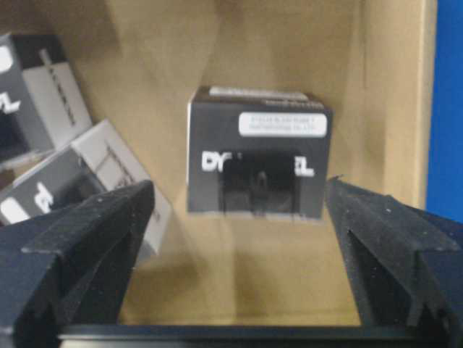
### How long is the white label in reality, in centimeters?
3.5

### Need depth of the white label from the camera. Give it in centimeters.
18.8

